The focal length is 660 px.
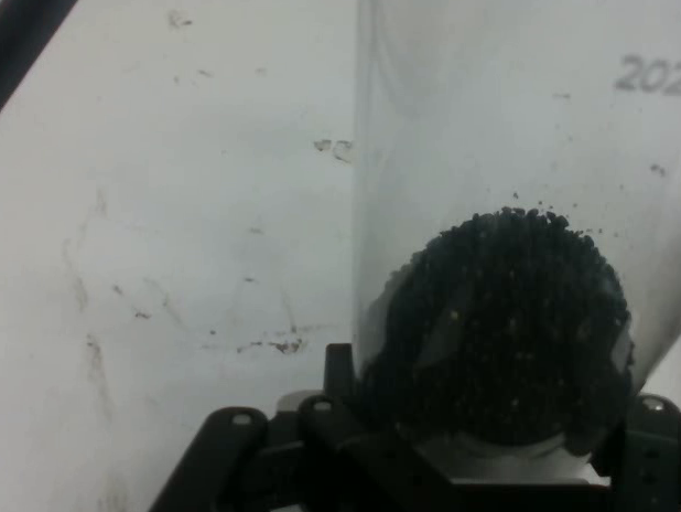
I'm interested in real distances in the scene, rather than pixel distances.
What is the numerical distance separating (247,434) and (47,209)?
0.615 feet

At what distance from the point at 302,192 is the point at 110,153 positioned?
8.7 centimetres

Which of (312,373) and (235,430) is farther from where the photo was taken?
(312,373)

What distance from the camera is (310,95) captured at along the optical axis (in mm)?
311

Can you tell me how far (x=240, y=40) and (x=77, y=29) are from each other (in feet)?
0.279

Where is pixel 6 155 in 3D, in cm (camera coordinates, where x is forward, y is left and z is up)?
(29.1, 14.4, 4.4)

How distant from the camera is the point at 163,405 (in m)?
0.220

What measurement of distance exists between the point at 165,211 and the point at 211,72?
3.47 inches

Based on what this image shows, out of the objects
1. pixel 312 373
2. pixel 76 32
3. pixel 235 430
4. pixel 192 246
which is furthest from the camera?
pixel 76 32

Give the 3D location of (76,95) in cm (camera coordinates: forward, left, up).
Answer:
(31.4, 12.3, 7.5)

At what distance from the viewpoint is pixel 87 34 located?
342 mm

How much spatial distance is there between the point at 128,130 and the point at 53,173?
0.122ft

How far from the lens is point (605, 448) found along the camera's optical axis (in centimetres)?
13.1

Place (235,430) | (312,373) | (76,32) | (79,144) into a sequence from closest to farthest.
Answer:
(235,430) < (312,373) < (79,144) < (76,32)

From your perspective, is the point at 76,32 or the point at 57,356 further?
the point at 76,32

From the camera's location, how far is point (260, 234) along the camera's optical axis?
10.32 inches

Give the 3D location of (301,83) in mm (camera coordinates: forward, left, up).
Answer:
(316, 19, 82)

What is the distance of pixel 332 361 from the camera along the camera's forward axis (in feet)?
0.526

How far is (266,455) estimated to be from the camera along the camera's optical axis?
0.125 metres

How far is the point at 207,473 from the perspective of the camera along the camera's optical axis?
0.357ft

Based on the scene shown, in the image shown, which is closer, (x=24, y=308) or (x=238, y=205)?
(x=24, y=308)

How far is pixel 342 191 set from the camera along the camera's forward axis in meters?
0.275

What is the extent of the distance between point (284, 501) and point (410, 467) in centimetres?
3.6
